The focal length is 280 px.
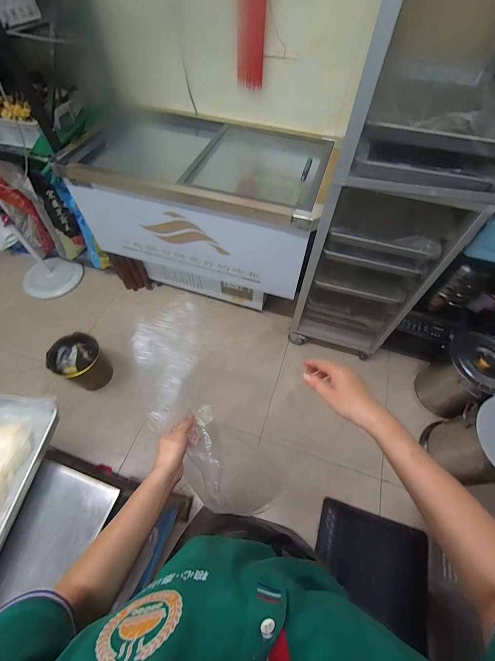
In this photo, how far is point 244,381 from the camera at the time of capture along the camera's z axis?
1.512 m

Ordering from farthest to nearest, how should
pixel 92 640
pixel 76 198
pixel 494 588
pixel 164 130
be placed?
1. pixel 164 130
2. pixel 76 198
3. pixel 494 588
4. pixel 92 640

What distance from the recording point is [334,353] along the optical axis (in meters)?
1.675

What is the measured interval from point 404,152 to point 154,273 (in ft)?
4.735

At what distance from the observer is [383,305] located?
4.115 feet

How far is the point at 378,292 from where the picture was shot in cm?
121.3

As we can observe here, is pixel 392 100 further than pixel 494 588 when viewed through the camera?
Yes

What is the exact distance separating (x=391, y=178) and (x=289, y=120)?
822 mm

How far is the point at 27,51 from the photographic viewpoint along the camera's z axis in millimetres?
1119

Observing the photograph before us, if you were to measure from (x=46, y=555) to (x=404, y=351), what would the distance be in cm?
174.9

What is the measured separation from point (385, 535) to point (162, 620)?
1.349 meters

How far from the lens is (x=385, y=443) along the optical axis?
0.366m

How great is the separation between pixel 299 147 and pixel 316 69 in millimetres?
295

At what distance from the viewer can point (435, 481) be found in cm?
33.5

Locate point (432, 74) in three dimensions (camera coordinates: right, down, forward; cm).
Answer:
(60.8, -84.3, 92.0)

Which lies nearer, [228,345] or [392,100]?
[392,100]

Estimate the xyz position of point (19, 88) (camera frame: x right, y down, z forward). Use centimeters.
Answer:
(-95.7, -101.2, 117.3)

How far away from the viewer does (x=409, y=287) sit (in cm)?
113.6

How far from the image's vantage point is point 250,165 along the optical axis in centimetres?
151.5

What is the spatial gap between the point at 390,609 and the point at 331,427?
681mm

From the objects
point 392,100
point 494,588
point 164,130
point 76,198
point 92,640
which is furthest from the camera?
point 164,130

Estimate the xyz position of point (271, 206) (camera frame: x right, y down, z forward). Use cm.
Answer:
(9.2, -46.9, 106.0)
